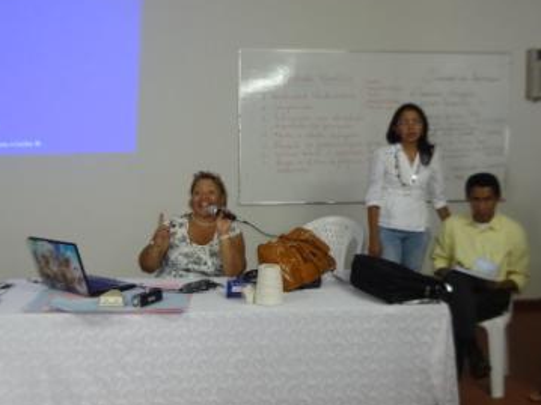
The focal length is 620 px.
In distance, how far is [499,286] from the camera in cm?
298

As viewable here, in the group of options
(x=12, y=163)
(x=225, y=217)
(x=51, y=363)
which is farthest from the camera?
(x=12, y=163)

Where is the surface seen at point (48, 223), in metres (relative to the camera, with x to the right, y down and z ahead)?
(-1.46, 0.14, 4.07)

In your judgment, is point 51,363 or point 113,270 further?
point 113,270

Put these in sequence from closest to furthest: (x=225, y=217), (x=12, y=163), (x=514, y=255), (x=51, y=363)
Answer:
(x=51, y=363)
(x=225, y=217)
(x=514, y=255)
(x=12, y=163)

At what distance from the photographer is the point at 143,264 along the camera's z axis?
2684mm

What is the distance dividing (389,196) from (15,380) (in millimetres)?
2015

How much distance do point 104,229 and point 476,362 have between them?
2.45 metres

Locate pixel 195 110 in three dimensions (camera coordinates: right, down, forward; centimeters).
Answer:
(-50, -60, 410)

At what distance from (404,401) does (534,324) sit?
243 centimetres

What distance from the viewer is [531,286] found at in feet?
14.9

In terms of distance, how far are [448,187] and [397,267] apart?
2251 millimetres

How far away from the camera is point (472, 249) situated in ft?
10.1

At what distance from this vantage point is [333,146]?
4242 millimetres

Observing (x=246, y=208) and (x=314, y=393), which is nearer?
(x=314, y=393)

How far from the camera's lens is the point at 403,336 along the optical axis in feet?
7.04

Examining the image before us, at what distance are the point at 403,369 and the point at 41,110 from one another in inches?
114

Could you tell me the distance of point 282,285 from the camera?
2.25 m

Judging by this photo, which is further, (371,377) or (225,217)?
(225,217)

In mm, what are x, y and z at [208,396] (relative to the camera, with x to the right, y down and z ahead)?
(-211, 664, 2103)

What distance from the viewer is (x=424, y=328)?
2153mm

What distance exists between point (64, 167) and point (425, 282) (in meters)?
2.68

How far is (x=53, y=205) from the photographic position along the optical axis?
4.06 meters
